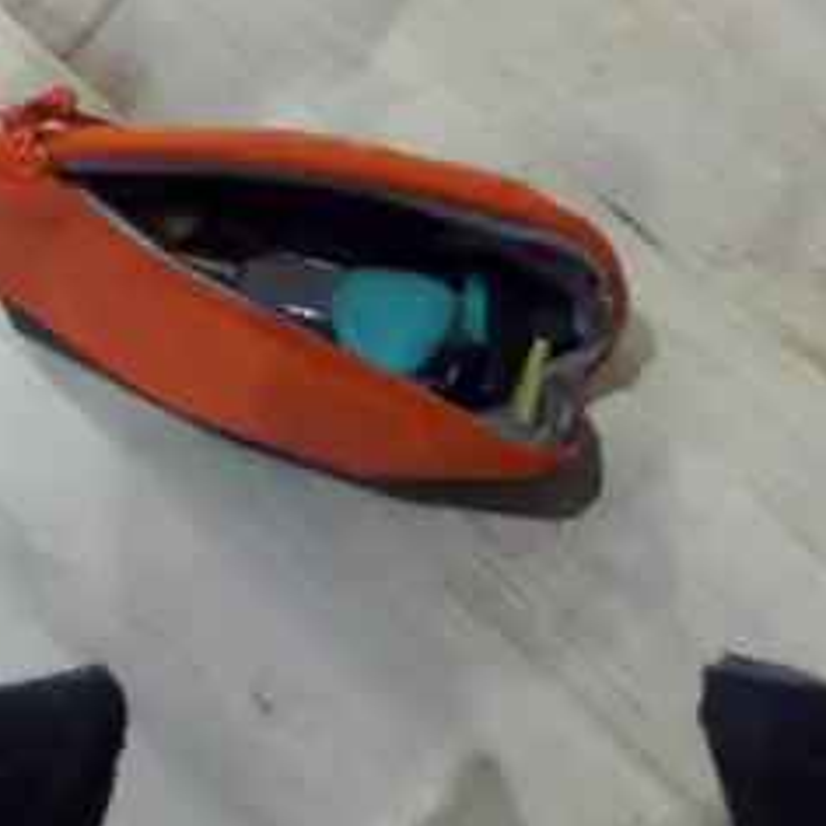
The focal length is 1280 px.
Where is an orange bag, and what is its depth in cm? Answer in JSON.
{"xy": [274, 218], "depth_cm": 43.3}
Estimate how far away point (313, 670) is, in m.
0.449
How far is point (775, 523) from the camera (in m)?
0.423
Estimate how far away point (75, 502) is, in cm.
47.3
